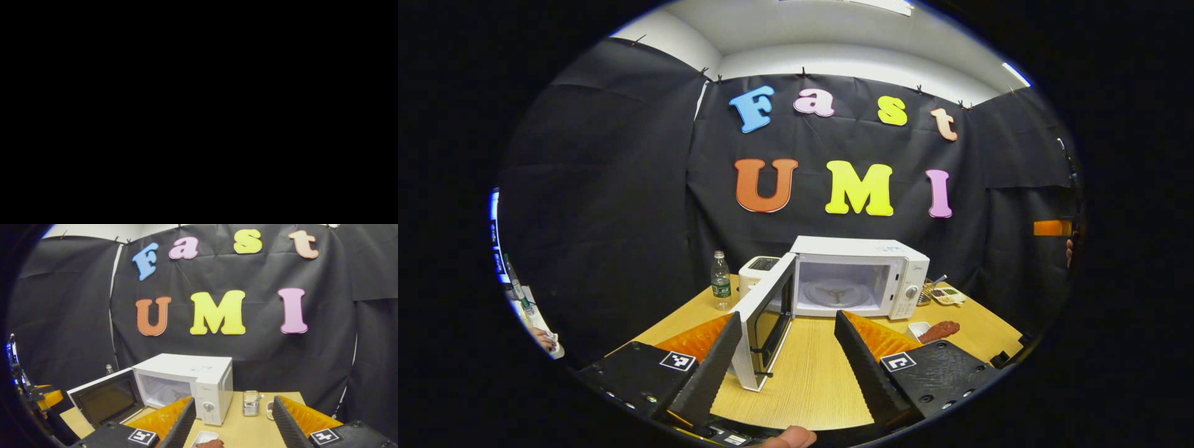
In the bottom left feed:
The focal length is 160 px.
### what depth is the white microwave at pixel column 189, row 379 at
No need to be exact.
Roughly 56cm.

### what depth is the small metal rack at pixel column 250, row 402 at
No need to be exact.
Roughly 62cm.

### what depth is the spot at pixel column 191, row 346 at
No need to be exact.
Roughly 103cm.

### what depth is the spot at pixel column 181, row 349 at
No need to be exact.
Roughly 106cm.

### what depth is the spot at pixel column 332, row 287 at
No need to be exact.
Roughly 63cm.

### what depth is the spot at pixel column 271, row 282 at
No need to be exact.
Roughly 80cm.

